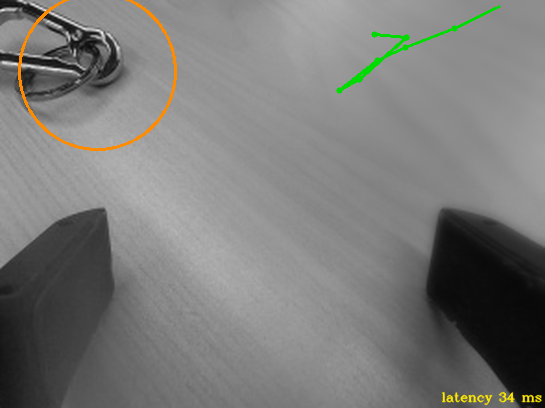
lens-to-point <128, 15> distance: 15.1 centimetres
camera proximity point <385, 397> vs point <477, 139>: Point <385, 397>
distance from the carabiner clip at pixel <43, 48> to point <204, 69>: 6.0 centimetres
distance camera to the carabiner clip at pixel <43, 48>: 13.9 centimetres
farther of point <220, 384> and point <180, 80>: Point <180, 80>
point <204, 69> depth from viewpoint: 13.9 centimetres
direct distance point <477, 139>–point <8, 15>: 15.8 centimetres
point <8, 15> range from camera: 12.6 centimetres
